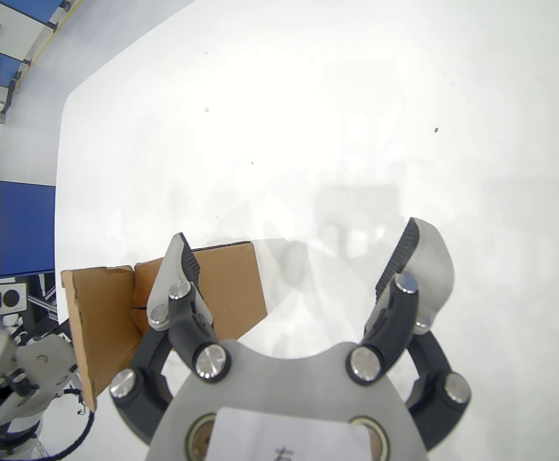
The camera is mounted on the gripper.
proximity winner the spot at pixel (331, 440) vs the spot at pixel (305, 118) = spot at pixel (331, 440)
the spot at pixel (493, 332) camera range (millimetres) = 142
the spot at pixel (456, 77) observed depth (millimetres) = 154
